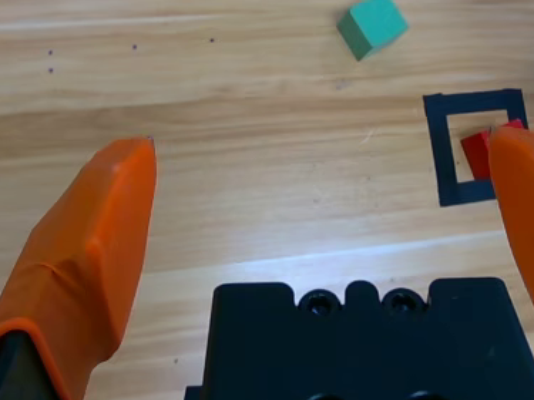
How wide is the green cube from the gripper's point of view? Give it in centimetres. 5.2 centimetres
